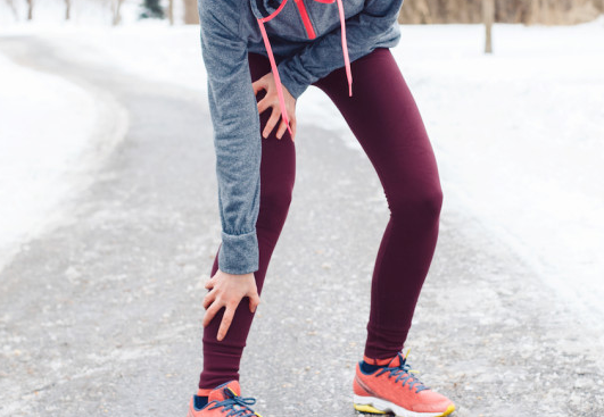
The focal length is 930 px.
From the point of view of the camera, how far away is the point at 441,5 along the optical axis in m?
29.6

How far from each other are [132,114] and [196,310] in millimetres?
8146

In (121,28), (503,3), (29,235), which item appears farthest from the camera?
(121,28)

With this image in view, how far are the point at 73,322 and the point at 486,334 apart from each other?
5.97 ft

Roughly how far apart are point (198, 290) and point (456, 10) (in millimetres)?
25756

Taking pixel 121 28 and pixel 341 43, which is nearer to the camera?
pixel 341 43

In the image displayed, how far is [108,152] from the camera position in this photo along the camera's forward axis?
9.08 metres

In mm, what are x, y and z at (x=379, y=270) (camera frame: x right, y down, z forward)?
(245, 197, 2963)

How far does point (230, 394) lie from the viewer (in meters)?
2.88

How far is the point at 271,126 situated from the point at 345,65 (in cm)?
28

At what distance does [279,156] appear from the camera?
2780 mm

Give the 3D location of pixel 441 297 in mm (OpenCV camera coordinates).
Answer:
(643, 406, 4308)

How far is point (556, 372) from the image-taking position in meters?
3.34

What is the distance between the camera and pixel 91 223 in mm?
6178

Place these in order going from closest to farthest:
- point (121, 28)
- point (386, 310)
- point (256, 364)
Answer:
point (386, 310) → point (256, 364) → point (121, 28)

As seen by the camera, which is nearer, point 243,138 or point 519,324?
point 243,138

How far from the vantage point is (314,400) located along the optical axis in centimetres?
322

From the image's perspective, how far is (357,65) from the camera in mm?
2808

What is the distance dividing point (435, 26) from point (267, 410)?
24.6m

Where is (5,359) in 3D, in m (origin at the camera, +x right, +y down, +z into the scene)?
(-1.19, 0.60, 3.80)

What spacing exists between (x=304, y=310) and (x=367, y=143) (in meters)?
1.55

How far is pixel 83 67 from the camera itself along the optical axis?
2090cm

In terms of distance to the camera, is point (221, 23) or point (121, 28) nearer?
point (221, 23)
